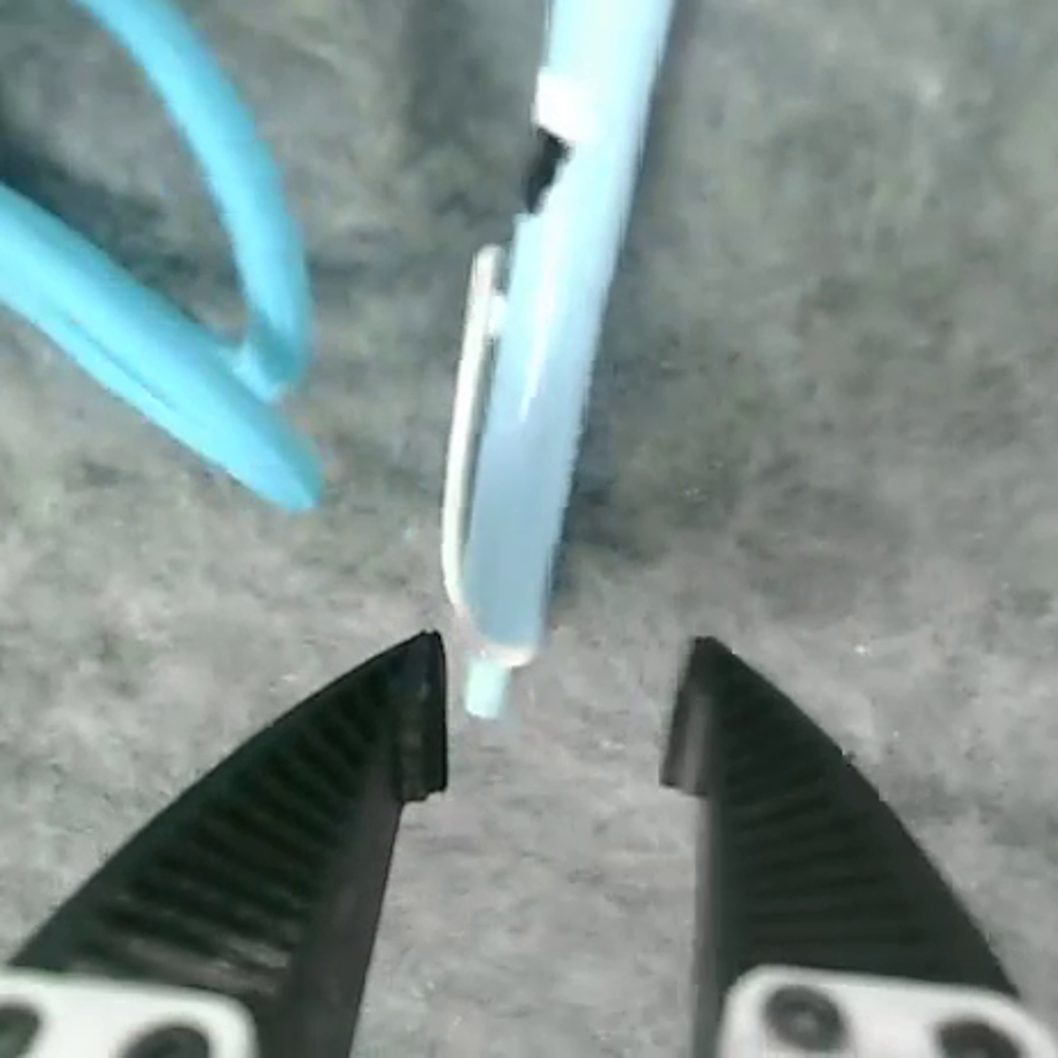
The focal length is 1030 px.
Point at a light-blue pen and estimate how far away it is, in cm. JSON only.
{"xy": [549, 304], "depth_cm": 11.2}
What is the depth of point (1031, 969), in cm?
16.4
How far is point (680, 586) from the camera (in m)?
0.134
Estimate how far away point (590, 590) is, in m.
0.135
